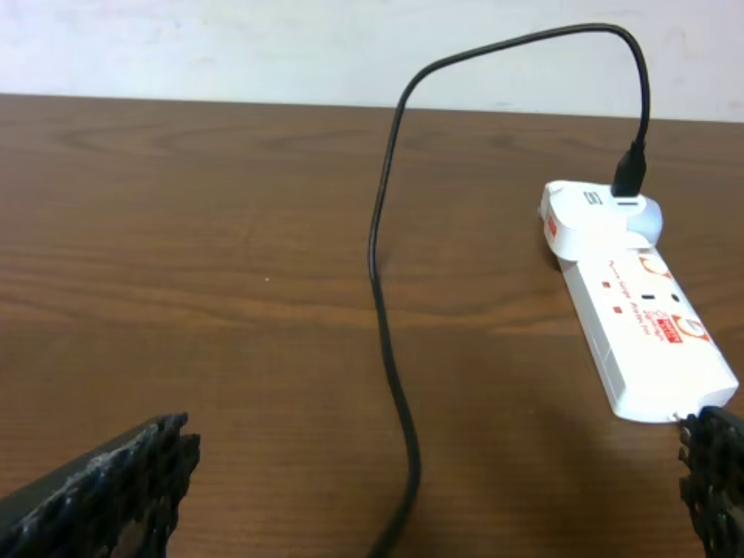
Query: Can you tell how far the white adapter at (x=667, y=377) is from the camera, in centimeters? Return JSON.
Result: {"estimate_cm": 25.1}
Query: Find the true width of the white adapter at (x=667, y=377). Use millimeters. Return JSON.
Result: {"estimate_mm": 65}
